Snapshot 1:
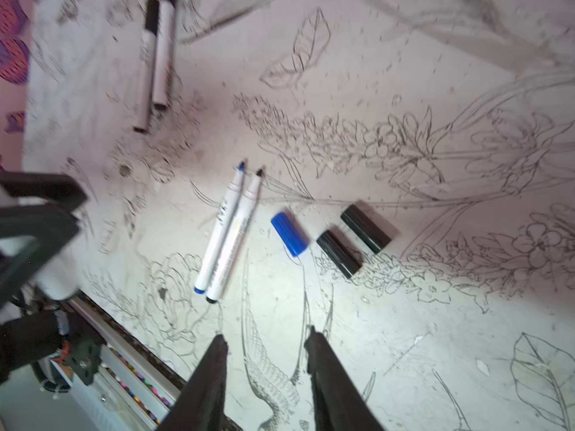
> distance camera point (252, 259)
218 mm
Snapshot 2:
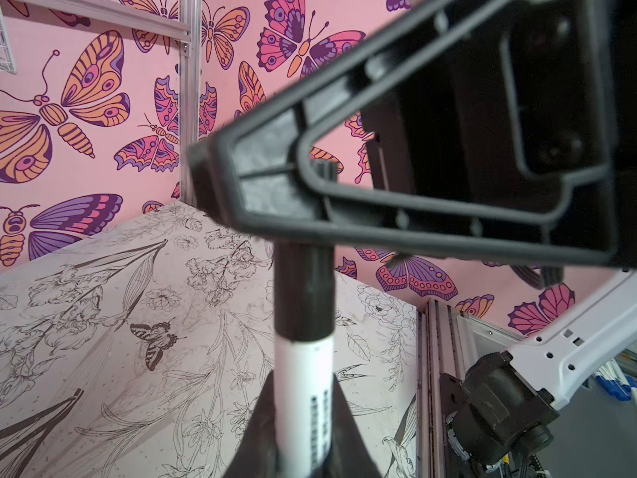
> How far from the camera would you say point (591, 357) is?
304 mm
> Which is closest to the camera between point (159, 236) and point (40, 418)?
point (40, 418)
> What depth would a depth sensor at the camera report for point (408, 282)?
681 mm
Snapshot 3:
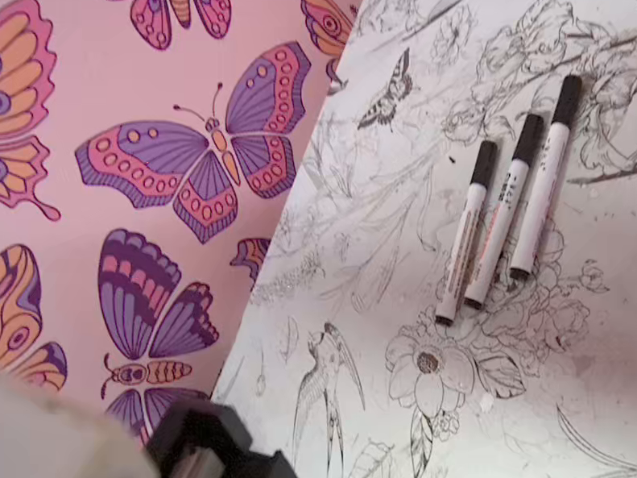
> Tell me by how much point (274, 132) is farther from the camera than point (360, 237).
220 mm
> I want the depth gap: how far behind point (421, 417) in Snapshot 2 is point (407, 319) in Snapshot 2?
174 mm
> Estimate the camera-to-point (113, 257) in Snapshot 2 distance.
513 mm
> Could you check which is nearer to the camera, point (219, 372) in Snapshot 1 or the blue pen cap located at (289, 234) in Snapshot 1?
point (219, 372) in Snapshot 1
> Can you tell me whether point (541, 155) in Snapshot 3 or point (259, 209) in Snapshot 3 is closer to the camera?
point (541, 155) in Snapshot 3
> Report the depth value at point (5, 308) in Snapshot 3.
642 mm
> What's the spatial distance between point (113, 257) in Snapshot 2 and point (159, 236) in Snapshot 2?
108 mm
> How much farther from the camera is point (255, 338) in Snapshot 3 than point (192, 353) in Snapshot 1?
379 mm
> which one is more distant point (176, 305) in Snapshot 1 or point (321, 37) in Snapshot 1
point (176, 305) in Snapshot 1
